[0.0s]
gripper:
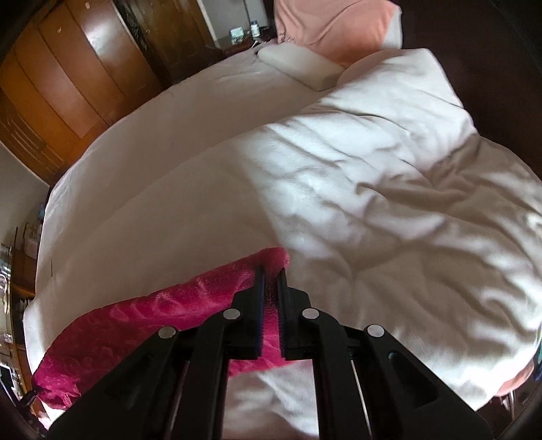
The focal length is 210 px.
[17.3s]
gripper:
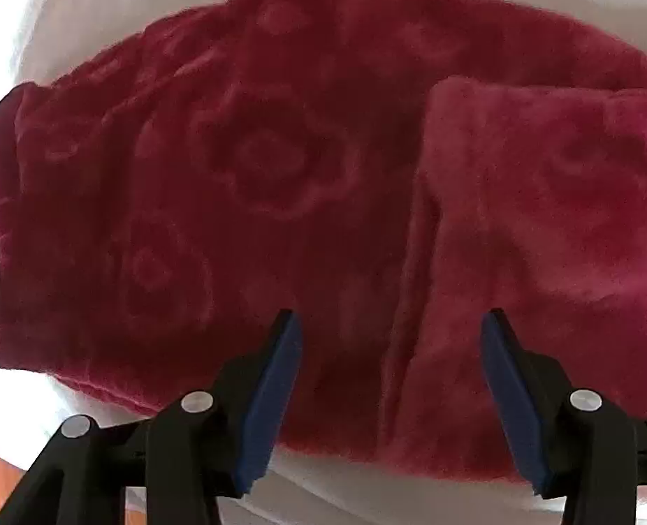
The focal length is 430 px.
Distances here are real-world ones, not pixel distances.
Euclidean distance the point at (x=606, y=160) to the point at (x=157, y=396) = 249 mm
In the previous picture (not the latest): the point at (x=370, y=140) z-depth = 318 mm
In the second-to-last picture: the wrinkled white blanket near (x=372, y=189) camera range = 310 mm
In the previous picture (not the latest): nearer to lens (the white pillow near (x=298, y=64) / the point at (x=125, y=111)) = The white pillow near (x=298, y=64)
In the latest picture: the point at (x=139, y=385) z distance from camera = 229 mm
